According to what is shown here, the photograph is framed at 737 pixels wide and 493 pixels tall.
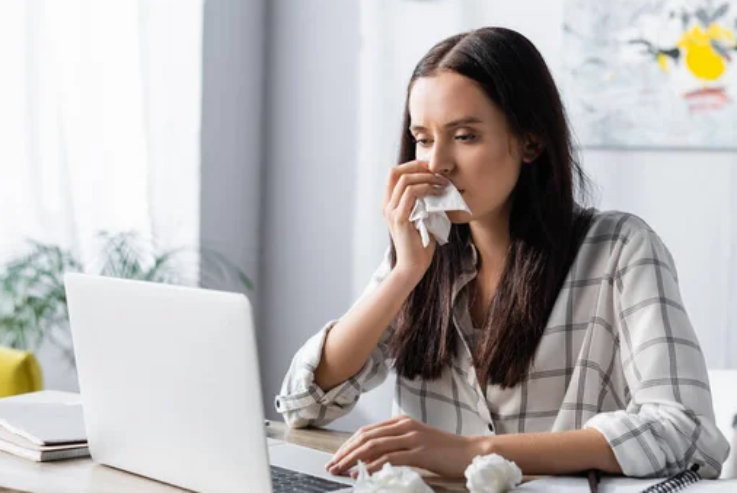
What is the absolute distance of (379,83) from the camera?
364 centimetres

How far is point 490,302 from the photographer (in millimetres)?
1795

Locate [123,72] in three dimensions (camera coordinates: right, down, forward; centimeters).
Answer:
(-75, -53, 356)

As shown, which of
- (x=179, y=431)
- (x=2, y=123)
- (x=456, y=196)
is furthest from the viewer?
(x=2, y=123)

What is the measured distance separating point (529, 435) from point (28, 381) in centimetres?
170

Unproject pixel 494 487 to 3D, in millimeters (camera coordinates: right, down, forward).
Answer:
(141, 270, 1286)

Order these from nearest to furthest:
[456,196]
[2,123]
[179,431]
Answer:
[179,431], [456,196], [2,123]

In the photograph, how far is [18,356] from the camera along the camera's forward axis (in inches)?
110

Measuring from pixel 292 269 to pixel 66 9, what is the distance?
1.08 meters

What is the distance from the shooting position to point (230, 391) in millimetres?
1213

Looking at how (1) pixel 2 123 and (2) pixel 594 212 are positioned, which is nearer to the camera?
(2) pixel 594 212

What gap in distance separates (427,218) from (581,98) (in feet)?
5.52

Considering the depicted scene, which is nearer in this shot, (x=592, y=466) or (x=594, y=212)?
(x=592, y=466)

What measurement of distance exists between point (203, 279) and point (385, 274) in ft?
6.20

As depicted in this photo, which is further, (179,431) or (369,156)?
(369,156)

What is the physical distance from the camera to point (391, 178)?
174 centimetres

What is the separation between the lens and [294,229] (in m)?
3.83

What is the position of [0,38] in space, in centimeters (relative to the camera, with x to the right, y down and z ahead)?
(-104, -59, 328)

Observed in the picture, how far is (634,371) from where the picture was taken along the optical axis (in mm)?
1605

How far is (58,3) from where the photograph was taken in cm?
342

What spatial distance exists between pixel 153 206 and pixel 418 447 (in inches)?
95.9

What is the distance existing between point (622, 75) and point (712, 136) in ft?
1.01

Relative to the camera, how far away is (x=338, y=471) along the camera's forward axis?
4.56 feet
